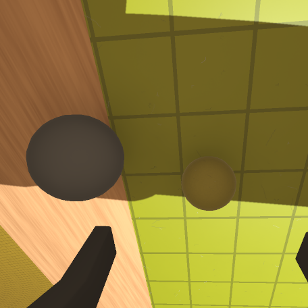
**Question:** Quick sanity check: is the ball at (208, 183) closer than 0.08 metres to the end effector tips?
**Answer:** yes

